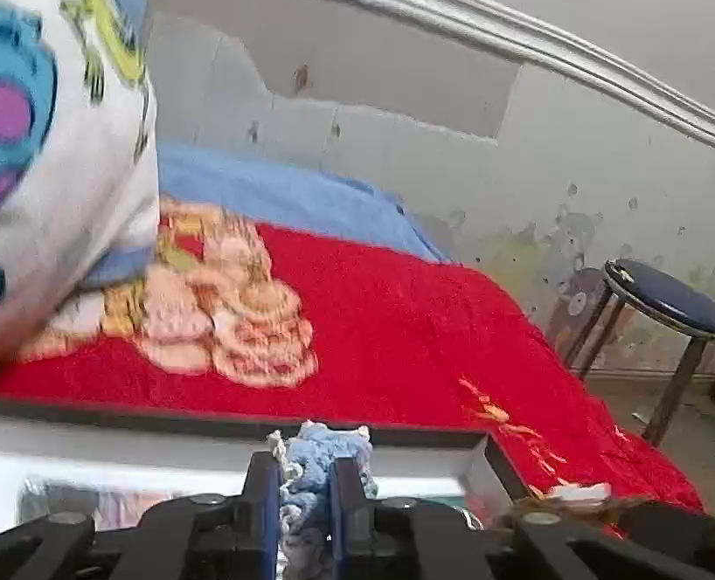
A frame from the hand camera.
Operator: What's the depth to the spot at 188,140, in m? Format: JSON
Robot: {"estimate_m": 1.078}
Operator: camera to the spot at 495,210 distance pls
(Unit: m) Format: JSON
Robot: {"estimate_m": 1.383}
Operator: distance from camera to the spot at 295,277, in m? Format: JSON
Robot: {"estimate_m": 0.603}
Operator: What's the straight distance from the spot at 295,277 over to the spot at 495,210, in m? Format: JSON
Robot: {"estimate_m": 0.872}
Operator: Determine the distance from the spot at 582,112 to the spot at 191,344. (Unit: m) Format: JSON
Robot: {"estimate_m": 1.173}
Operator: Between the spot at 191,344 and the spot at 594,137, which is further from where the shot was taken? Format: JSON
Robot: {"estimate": "spot at 594,137"}
